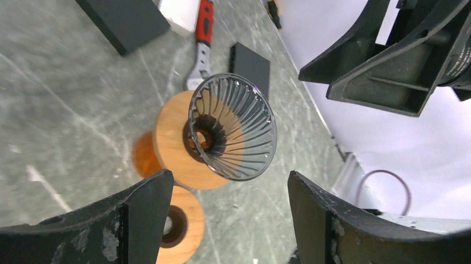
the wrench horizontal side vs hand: left
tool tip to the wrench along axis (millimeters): 330
